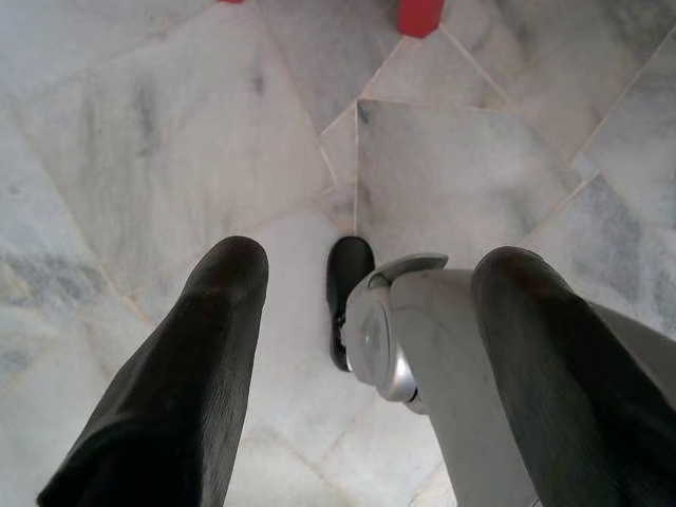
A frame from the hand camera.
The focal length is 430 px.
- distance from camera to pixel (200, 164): 630 millimetres.
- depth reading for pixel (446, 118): 642 millimetres.
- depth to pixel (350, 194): 639 millimetres.
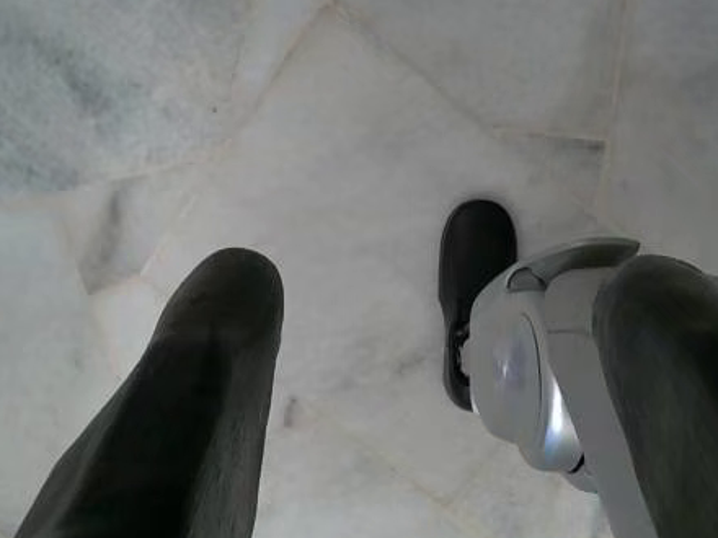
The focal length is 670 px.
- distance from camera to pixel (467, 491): 647 millimetres.
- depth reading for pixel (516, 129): 599 millimetres.
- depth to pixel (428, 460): 647 millimetres.
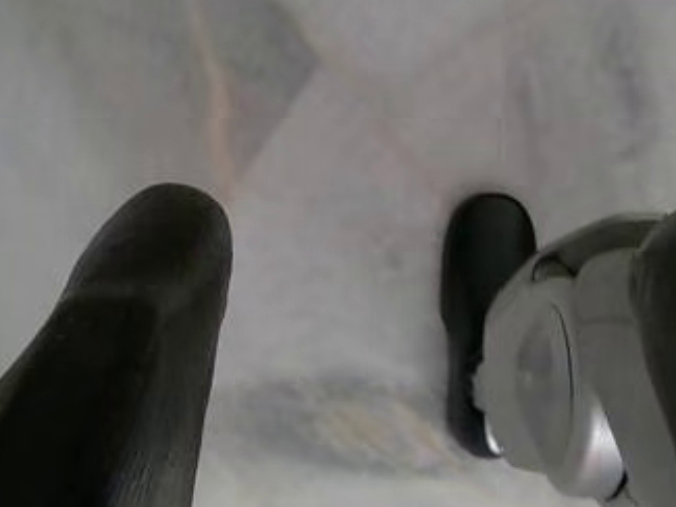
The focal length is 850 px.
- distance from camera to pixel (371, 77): 627 millimetres.
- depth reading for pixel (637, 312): 105 millimetres.
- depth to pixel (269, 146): 634 millimetres.
